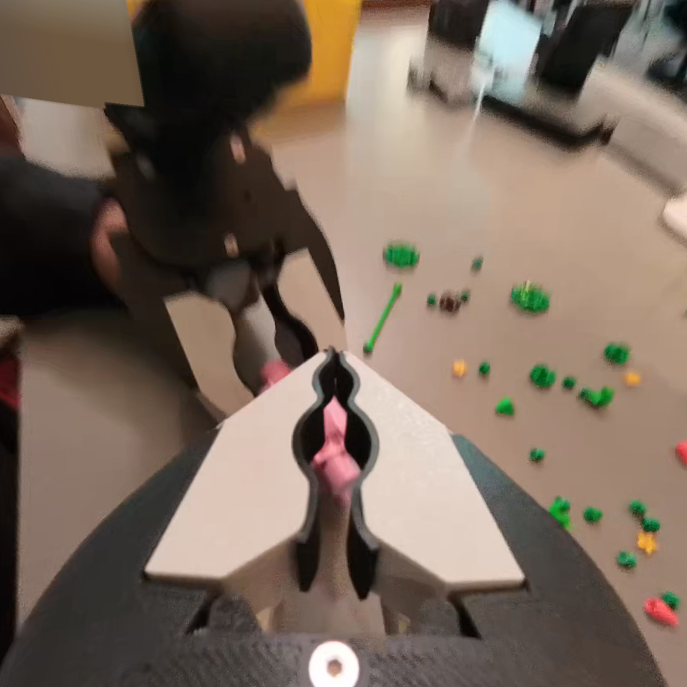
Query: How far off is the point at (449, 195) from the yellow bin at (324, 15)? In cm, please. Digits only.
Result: 22.6
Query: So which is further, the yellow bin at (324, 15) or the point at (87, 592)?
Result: yellow bin at (324, 15)
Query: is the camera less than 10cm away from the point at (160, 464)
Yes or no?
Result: No
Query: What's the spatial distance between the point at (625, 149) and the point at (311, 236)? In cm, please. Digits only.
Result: 46.1
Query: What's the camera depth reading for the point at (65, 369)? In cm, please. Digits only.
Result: 25.0
